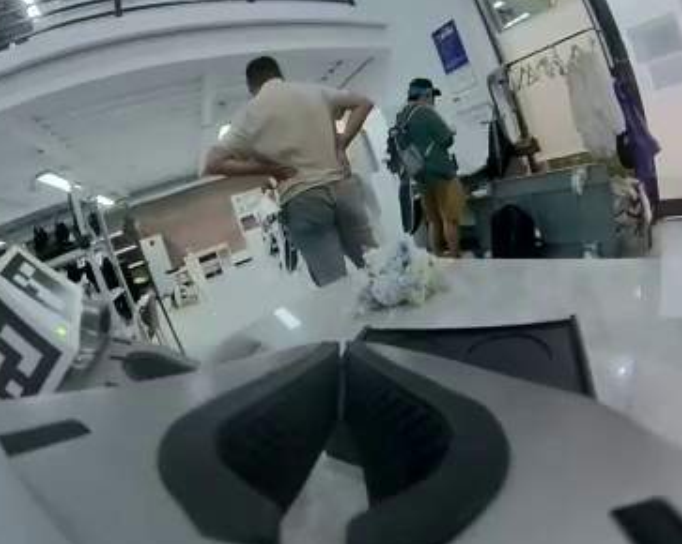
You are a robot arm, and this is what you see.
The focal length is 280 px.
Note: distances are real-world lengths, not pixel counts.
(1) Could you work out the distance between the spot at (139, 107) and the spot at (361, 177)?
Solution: 286 centimetres.
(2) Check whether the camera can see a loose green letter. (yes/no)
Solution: No.
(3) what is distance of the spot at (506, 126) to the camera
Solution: 200 centimetres.
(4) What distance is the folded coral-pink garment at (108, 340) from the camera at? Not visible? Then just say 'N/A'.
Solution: N/A
